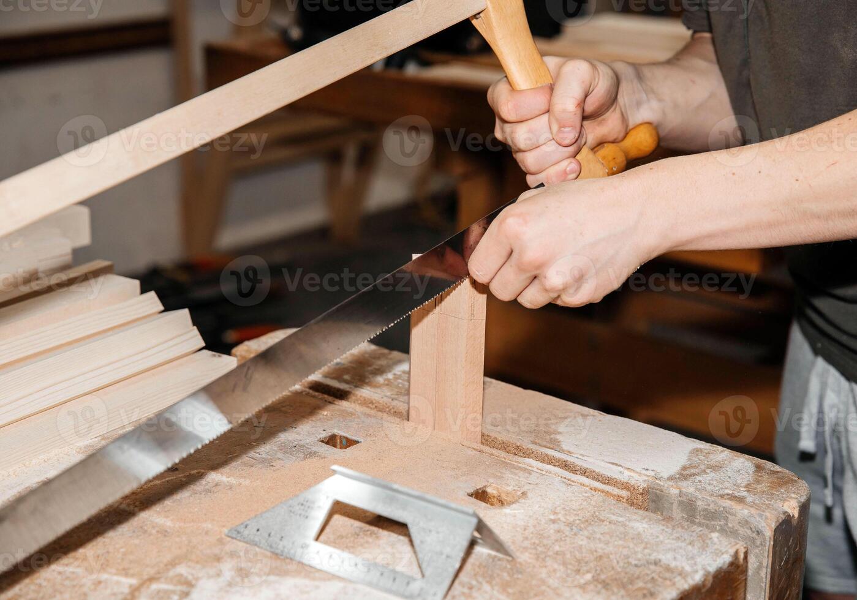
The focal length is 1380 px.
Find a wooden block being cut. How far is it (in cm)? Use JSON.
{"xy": [449, 362], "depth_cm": 119.2}
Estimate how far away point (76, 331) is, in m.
1.208
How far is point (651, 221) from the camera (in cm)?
110.0
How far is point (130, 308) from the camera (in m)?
1.247
